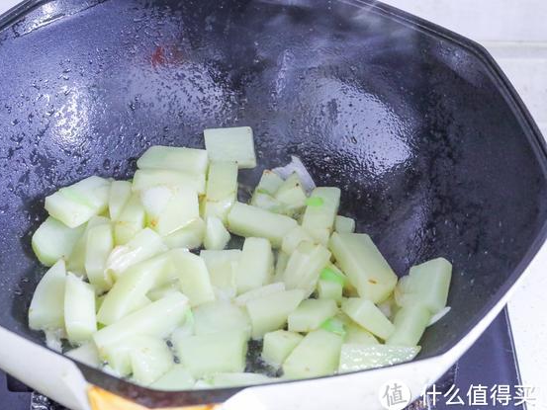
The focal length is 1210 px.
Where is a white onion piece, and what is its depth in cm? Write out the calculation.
Pixel: (298, 170)
Endpoints: (277, 167), (316, 185)
Size in pixels = sqrt((316 - 277)**2 + (185 - 167)**2) = 43 px
Actual size ~ 2.3 cm
Depth = focal length * actual size / size in pixels = 1210 * 2.3 / 43 = 64.7 cm
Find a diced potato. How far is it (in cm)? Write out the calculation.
Pixel: (145, 321)
Endpoints: (94, 342), (188, 304)
Size in pixels = sqrt((188 - 94)**2 + (342 - 304)**2) = 101 px
Actual size ~ 4.7 cm
Depth = focal length * actual size / size in pixels = 1210 * 4.7 / 101 = 56.3 cm
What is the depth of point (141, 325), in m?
0.556
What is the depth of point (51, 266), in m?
0.602
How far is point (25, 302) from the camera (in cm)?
58.5
